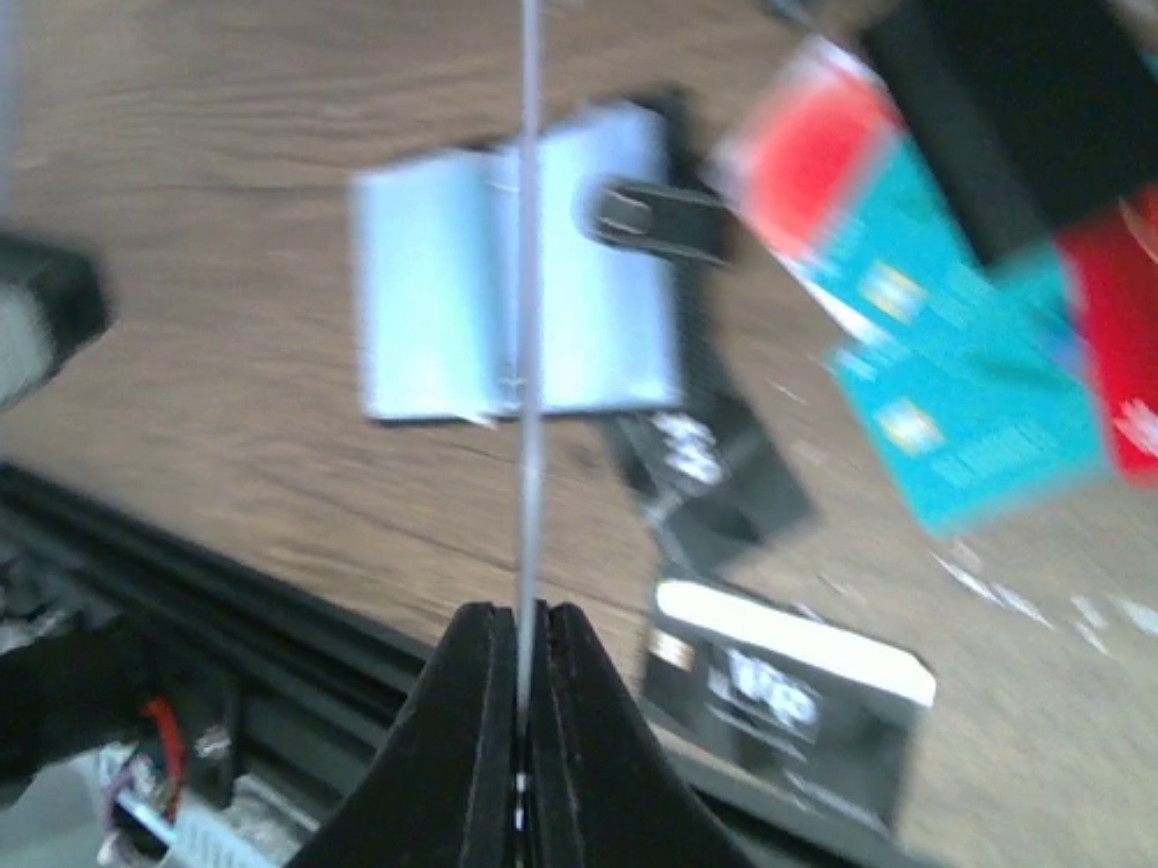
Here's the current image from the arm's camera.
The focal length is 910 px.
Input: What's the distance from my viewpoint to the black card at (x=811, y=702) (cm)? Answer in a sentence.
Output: Its depth is about 26.2 cm.
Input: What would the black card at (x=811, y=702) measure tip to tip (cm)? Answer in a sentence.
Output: That's around 8.2 cm.
